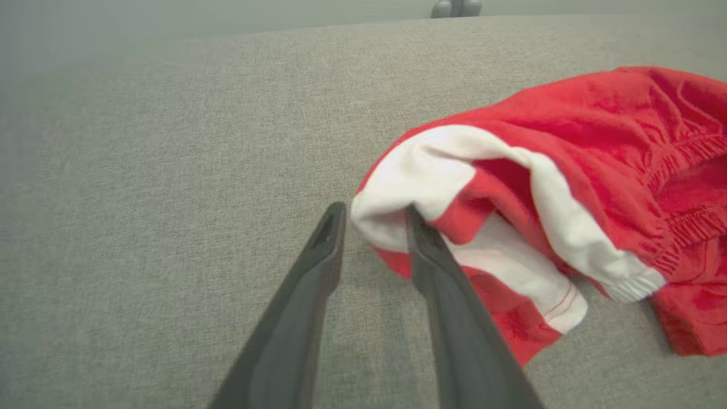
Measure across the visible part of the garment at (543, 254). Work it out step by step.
Actual size ≈ 13.2 cm
Opposite edges: (535, 87), (548, 345)
Size in the image = sqrt((548 - 535)^2 + (345 - 87)^2) = 258 px
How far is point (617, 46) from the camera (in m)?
0.280
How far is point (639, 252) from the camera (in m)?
0.106
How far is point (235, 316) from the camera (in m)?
0.146
